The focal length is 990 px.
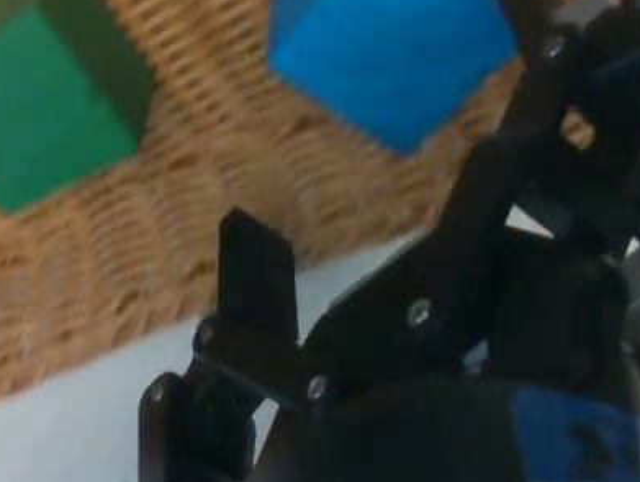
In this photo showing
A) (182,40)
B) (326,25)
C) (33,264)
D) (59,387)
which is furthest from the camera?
(59,387)

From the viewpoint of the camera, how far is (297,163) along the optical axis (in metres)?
0.32

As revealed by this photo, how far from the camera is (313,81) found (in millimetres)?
273

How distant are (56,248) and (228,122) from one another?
7.9 centimetres

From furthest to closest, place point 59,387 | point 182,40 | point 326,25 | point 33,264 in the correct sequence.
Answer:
point 59,387, point 33,264, point 182,40, point 326,25

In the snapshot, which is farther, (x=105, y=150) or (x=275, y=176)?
(x=275, y=176)

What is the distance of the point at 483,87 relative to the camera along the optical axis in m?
0.30

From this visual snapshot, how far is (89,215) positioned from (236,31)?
0.09m

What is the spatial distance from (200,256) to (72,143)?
0.198ft

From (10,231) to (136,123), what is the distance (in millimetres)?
98

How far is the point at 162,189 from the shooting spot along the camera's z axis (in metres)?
0.34

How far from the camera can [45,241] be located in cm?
35.4

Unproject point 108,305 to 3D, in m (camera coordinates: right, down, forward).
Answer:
(-0.070, 0.022, 0.327)

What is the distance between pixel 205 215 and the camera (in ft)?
1.07

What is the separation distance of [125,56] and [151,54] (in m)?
0.02

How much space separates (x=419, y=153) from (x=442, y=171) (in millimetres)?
10

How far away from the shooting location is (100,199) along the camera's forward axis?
1.138 feet

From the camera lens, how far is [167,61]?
319 millimetres

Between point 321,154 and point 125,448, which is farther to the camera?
point 125,448

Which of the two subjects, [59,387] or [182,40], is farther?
[59,387]

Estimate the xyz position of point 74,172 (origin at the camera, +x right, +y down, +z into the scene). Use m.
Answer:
(-0.070, -0.019, 0.281)

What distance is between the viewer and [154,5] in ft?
1.01

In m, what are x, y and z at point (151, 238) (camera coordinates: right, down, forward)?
(-0.057, -0.001, 0.331)
